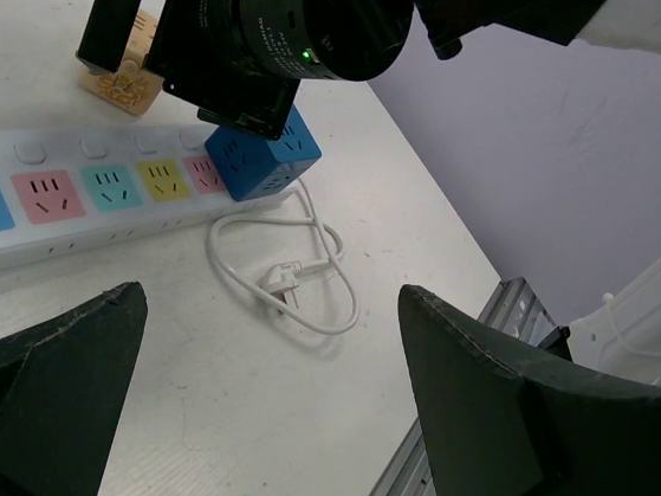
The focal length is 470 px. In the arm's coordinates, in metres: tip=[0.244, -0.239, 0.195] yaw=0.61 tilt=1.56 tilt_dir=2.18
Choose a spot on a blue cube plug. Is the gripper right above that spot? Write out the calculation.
Blue cube plug: at (257, 167)
Spot straight below the gripper: (80, 428)
Offset right in the image ≈ 0.055 m
Offset up in the image ≈ 0.186 m
Image right, in the arm's axes = (cos(yaw), sin(yaw)) = (cos(0.61), sin(0.61)) = (0.820, 0.573)
Image up, in the arm's axes = (-sin(yaw), cos(yaw)) = (-0.573, 0.820)
Move = offset right × image right + offset up × image up = 0.055 × (0.820, 0.573) + 0.186 × (-0.573, 0.820) = (-0.061, 0.184) m
Goal = tip + move = (0.244, -0.239) + (-0.061, 0.184) = (0.183, -0.055) m
Length of the move = √((-0.061)² + 0.184²) = 0.194 m
Lined up (within 0.02 m)? 0.194 ≥ 0.02, so no
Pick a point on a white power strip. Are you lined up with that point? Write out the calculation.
White power strip: at (71, 191)
Spot straight below the gripper: (80, 428)
Offset right in the image ≈ -0.054 m
Offset up in the image ≈ 0.125 m
Image right, in the arm's axes = (cos(yaw), sin(yaw)) = (cos(0.61), sin(0.61)) = (0.820, 0.573)
Image up, in the arm's axes = (-sin(yaw), cos(yaw)) = (-0.573, 0.820)
Move = offset right × image right + offset up × image up = -0.054 × (0.820, 0.573) + 0.125 × (-0.573, 0.820) = (-0.116, 0.072) m
Goal = tip + move = (0.244, -0.239) + (-0.116, 0.072) = (0.128, -0.167) m
Length of the move = √((-0.116)² + 0.072²) = 0.137 m
Lined up (within 0.02 m)? 0.137 ≥ 0.02, so no
